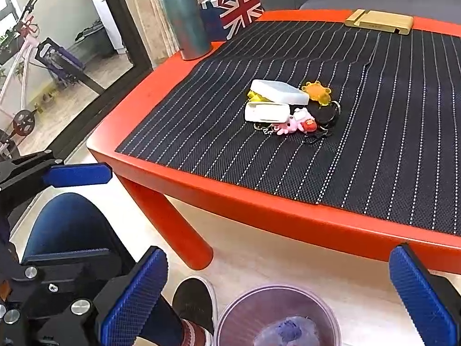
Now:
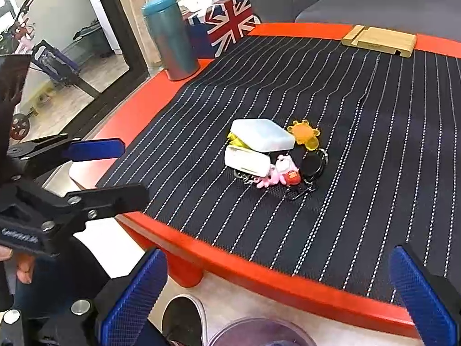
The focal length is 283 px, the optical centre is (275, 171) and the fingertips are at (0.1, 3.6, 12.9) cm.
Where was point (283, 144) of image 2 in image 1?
[299, 99]
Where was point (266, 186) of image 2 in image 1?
[285, 133]
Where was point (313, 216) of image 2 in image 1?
[330, 155]
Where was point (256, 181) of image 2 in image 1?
[276, 129]
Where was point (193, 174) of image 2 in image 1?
[214, 131]
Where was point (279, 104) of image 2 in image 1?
[292, 71]
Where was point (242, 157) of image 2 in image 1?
[262, 110]
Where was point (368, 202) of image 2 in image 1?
[379, 145]
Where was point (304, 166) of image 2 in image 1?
[320, 116]
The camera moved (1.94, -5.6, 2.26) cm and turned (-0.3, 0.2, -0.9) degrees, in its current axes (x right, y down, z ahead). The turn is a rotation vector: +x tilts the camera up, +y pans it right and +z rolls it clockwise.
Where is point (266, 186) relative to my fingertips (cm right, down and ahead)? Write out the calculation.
In image 1: (285, 133)
Lens distortion: small
With the camera's turn undone = (285, 133) rotated by (0.3, -0.2, 0.9) degrees = (285, 132)
Disparity in y = 132 - 186 = -54 px
Pixels from centre = 132 - 171 = -39 px
Depth = (focal length * move down - pixels from centre * move ahead) / disparity = (283 * (-5.6) - (-39) * 2.26) / (-54) = (-1584.8 - (-88.14)) / (-54) = -1496.66 / (-54) = 27.7 cm
Right of the camera = (x - centre x) * depth / focal length = (266 - 275) * 27.7 / 283 = -0.9 cm
Down from the camera = (y - centre y) * depth / focal length = (186 - 171) * 27.7 / 283 = 1.5 cm
Offset = (right, down, depth) - fingertips = (-0.9, 1.5, 27.7) - (0.1, 3.6, 12.9) = (-1.0, -2.1, 14.8) cm
If I closed now, would that point be between the fingertips? no
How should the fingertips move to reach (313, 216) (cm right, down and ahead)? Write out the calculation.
In image 1: (330, 155)
Lens distortion: small
With the camera's turn undone = (330, 155) rotated by (0.3, -0.2, 0.9) degrees = (329, 154)
Disparity in y = 154 - 216 = -62 px
Pixels from centre = 154 - 171 = -17 px
Depth = (focal length * move down - pixels from centre * move ahead) / disparity = (283 * (-5.6) - (-17) * 2.26) / (-62) = (-1584.8 - (-38.42)) / (-62) = -1546.38 / (-62) = 24.9 cm
Right of the camera = (x - centre x) * depth / focal length = (313 - 275) * 24.9 / 283 = 3.3 cm
Down from the camera = (y - centre y) * depth / focal length = (216 - 171) * 24.9 / 283 = 4.0 cm
Offset = (right, down, depth) - fingertips = (3.3, 4.0, 24.9) - (0.1, 3.6, 12.9) = (3.2, 0.4, 12.0) cm
If I closed now, would that point be between the fingertips? no
